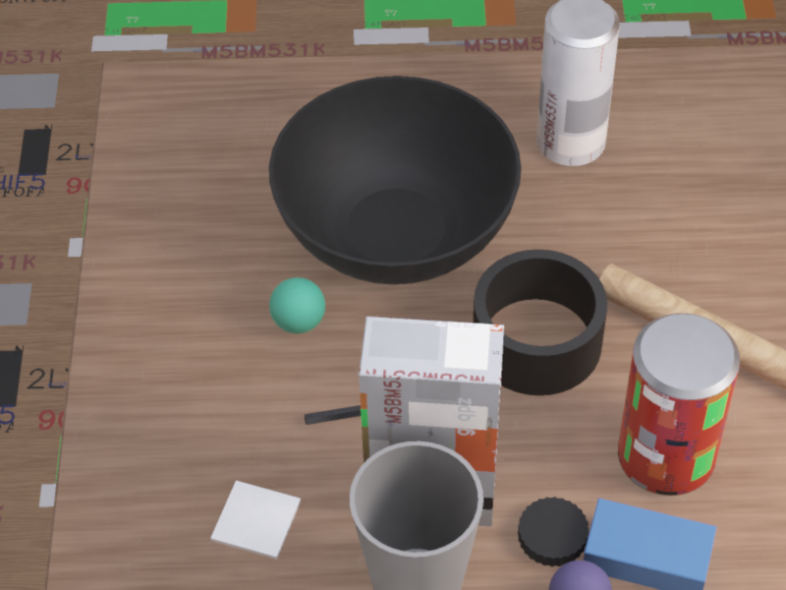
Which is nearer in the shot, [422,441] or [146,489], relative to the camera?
[422,441]

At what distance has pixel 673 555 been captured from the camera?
112.7 cm

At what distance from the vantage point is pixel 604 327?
123.0cm

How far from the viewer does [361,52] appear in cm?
238.5

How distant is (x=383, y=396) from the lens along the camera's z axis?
3.473ft

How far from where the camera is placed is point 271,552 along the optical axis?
45.52 inches

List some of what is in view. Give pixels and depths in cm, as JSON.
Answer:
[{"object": "box", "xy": [649, 547], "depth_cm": 113.1}, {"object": "tile", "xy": [255, 519], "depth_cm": 117.1}]

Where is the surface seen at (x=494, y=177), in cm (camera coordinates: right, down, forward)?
(7.5, -8.6, 130.7)

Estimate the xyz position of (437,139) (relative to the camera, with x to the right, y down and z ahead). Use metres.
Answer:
(0.034, -0.117, 1.340)

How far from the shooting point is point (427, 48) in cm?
238.7

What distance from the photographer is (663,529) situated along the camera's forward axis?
113.8cm

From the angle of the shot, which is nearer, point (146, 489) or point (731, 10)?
point (146, 489)

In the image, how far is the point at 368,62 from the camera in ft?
4.69

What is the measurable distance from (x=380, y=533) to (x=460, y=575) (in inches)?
2.49

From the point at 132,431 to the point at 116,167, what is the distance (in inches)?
9.58

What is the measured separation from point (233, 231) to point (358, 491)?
1.056ft

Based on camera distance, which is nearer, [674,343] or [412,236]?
[674,343]

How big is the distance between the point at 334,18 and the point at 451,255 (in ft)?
4.14
